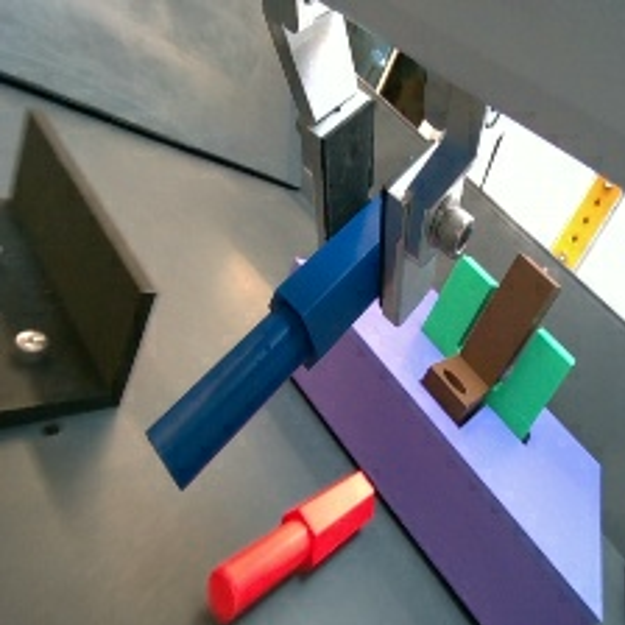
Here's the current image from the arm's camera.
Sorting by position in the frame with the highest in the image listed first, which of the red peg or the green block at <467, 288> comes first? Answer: the green block
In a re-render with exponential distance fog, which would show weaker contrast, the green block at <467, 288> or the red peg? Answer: the green block
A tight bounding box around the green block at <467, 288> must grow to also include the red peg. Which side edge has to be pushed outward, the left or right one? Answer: left
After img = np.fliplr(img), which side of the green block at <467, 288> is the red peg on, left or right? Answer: right
